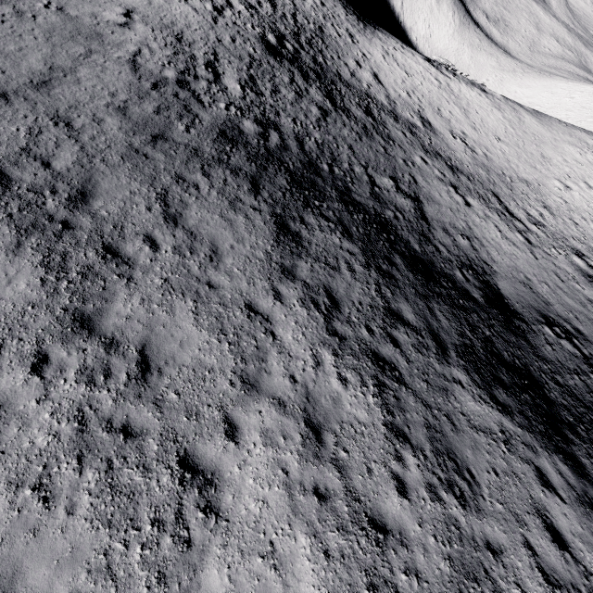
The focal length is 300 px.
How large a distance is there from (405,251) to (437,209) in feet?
21.3

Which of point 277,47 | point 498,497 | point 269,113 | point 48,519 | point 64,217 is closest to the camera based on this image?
point 48,519

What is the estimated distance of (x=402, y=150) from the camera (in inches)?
846

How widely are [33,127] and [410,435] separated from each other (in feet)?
47.8

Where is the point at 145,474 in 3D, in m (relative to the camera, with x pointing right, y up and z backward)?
(-2.85, -3.38, -5.61)

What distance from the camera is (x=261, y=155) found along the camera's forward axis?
13594 millimetres

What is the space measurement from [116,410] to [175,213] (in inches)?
245

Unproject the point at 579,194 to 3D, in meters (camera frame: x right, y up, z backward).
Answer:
(25.64, 9.27, -26.86)

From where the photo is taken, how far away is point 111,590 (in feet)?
15.2

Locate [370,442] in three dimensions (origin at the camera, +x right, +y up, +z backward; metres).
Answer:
(1.82, -3.60, -7.32)

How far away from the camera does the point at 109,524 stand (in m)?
5.06

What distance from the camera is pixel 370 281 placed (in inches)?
440

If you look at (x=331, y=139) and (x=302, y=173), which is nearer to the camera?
(x=302, y=173)

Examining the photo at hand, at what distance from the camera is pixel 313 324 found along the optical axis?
9031 millimetres

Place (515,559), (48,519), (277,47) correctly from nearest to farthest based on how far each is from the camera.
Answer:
1. (48,519)
2. (515,559)
3. (277,47)

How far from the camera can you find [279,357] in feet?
26.3

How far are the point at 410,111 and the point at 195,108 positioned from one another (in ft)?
68.2

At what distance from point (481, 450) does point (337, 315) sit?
17.7 ft

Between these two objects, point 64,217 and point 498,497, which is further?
point 64,217

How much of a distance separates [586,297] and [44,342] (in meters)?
24.5

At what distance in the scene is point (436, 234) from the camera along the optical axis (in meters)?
15.9

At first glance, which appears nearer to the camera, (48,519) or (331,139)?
(48,519)

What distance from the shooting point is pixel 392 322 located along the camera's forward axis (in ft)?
33.6
